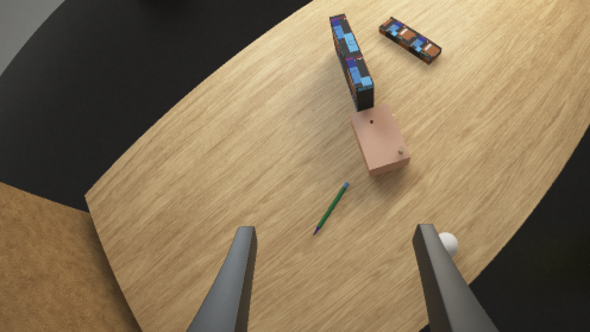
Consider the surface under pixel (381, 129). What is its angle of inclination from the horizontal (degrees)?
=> 0 degrees
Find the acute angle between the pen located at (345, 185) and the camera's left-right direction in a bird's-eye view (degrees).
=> 55 degrees
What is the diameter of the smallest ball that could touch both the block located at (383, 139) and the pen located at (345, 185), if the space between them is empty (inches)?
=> 1.4 in
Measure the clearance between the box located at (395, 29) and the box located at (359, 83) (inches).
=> 3.0 in
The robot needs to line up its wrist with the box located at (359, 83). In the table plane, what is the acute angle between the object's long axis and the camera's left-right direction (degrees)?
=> 79 degrees
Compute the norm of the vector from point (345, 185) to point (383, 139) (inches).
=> 3.9 in
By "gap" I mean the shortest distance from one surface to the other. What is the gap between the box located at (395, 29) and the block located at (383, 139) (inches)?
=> 5.6 in
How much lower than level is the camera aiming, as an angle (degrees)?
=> 67 degrees
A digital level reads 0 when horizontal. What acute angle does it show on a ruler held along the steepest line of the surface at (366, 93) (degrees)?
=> 90 degrees
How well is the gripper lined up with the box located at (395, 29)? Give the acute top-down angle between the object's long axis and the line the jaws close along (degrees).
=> 47 degrees
